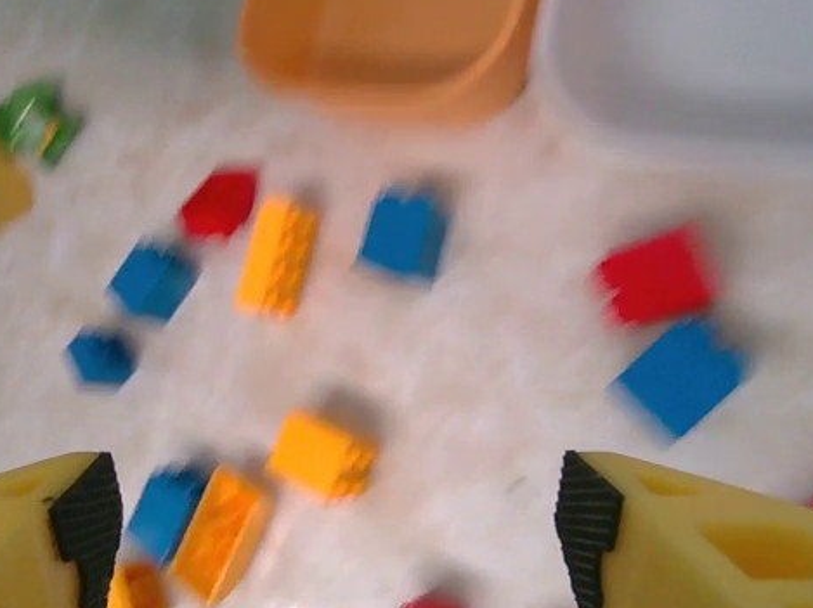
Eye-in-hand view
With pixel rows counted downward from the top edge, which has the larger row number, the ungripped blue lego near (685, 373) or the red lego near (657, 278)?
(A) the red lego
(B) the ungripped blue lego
(B)
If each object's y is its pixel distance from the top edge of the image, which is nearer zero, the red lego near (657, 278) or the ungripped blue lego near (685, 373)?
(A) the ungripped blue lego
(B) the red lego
(B)
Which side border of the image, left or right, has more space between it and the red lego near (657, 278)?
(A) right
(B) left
(B)
